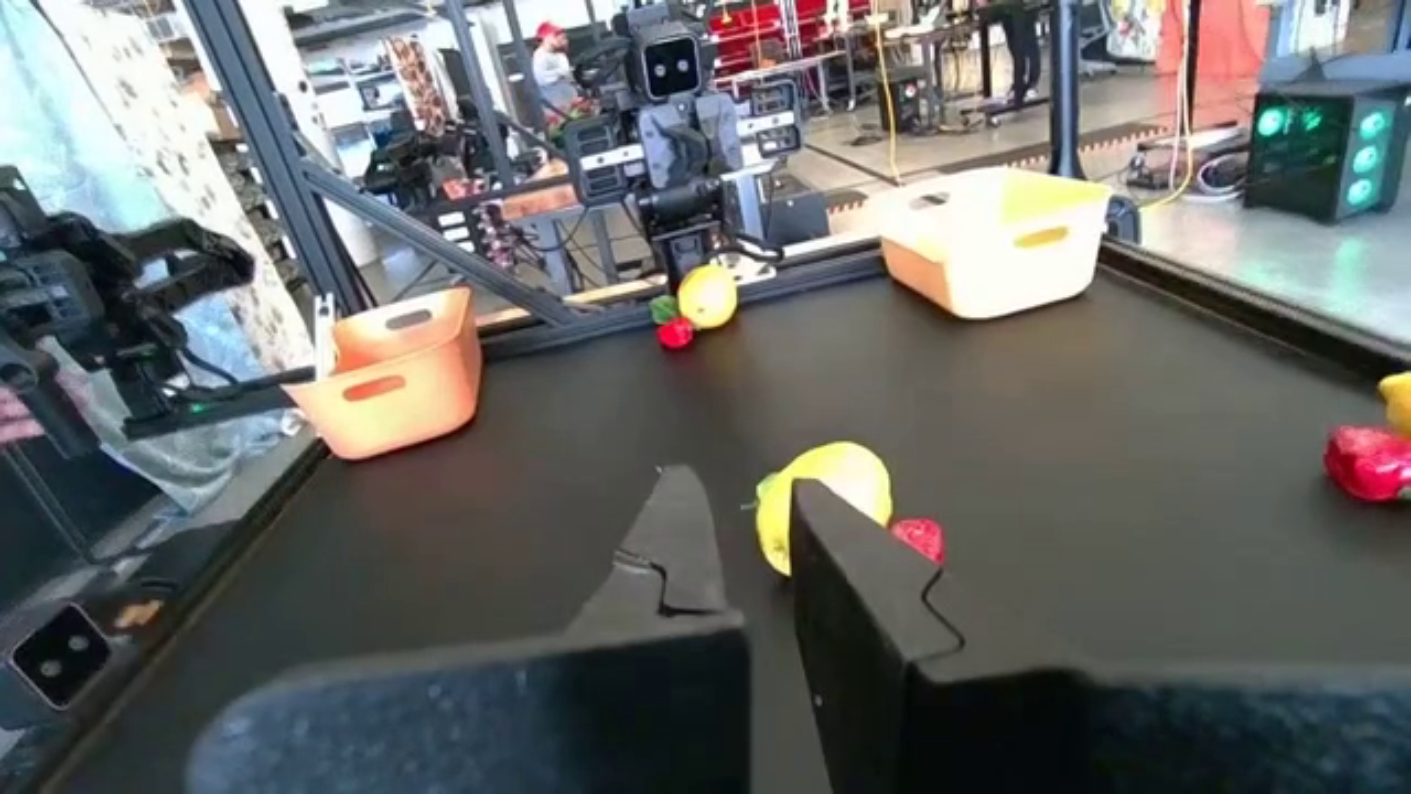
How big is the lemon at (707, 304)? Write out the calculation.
Actual size ≈ 6.1 cm
Opposite edges: (707, 265), (707, 327)
Size in the image = 327 − 265 = 62 px
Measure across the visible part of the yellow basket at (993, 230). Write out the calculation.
Actual size ≈ 18.5 cm
Opposite edges: (888, 261), (1105, 221)
Size in the image = √((1105 − 888)² + (261 − 221)²) = 221 px
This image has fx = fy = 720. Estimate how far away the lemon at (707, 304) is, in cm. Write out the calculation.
Depth = focal length × actual size ÷ size in the image = 720 × 6.1 ÷ 62 = 70.8 cm
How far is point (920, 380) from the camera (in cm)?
50.8
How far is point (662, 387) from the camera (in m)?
0.60
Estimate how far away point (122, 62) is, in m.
2.44
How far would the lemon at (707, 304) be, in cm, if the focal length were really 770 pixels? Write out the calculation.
Depth = focal length × actual size ÷ size in the image = 770 × 6.1 ÷ 62 = 75.8 cm
